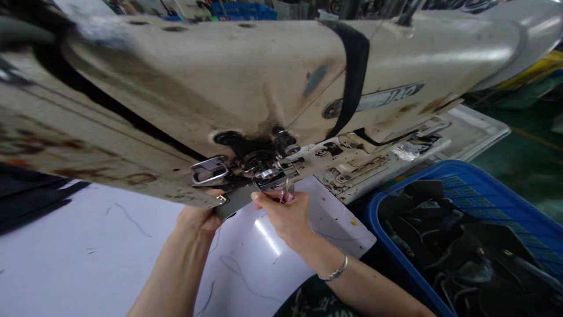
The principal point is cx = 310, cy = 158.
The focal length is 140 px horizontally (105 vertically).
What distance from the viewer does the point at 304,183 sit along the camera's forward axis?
40.7 centimetres

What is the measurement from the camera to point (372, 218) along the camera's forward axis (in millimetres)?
361

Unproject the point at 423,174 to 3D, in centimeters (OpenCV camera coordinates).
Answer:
(36.2, 6.8, 44.3)

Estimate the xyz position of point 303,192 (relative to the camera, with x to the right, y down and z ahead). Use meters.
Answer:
(-0.013, 0.079, 0.239)

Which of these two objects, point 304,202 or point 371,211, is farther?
point 371,211

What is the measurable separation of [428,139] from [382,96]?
1.972 ft

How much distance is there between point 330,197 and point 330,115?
342 millimetres

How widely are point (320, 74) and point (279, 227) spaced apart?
0.759ft

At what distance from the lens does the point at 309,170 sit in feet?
0.990

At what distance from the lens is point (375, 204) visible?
1.249 feet

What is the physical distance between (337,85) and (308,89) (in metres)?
0.021

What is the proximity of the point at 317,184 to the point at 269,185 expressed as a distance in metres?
0.178

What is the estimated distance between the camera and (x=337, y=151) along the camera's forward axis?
320 millimetres

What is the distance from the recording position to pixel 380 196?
1.302 ft

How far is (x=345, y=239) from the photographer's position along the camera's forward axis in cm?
33.6

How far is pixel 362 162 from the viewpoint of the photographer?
38.7 cm

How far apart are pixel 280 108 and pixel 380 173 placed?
0.471 m

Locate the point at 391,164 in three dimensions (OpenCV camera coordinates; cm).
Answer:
(28.5, 2.9, 48.6)

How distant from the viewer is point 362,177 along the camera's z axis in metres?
0.446
